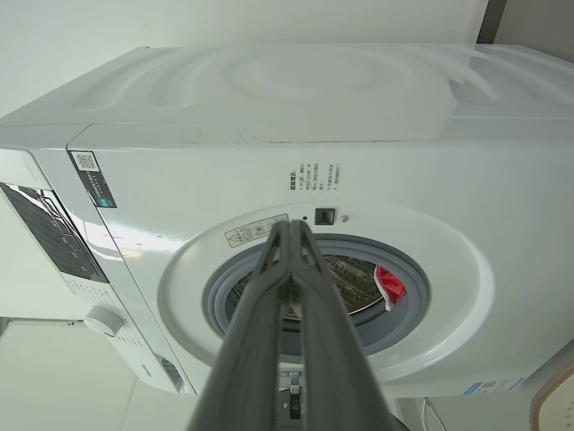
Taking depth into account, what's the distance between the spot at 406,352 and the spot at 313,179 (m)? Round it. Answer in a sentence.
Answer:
The direct distance between the spot at 406,352 and the spot at 313,179 works out to 0.44 m.
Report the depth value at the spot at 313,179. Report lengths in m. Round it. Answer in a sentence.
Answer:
In this image, the depth of the spot at 313,179 is roughly 0.28 m.
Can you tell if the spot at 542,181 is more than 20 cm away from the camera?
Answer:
yes
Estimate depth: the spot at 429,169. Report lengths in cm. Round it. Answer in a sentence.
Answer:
The spot at 429,169 has a depth from the camera of 27 cm.
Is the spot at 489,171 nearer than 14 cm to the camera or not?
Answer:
no
